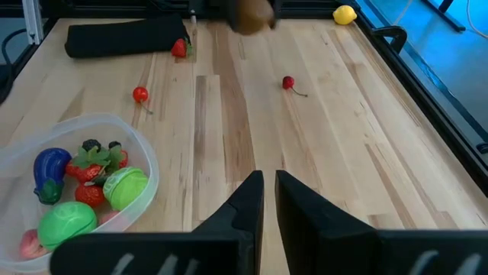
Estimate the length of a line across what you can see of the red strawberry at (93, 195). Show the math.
Actual size: about 3.2 cm
Edge pixels: (75, 194), (104, 197)
Size in the image = sqrt((104 - 75)^2 + (197 - 194)^2) = 29 px
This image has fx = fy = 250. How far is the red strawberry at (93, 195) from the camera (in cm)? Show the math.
Distance from the camera = focal length * actual size / size in the image = 250 * 3.2 / 29 = 27.6 cm
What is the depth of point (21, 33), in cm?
52.7
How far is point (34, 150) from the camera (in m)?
0.338
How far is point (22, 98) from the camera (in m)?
0.407
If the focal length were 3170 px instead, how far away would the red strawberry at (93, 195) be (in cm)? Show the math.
Distance from the camera = focal length * actual size / size in the image = 3170 * 3.2 / 29 = 349.8 cm
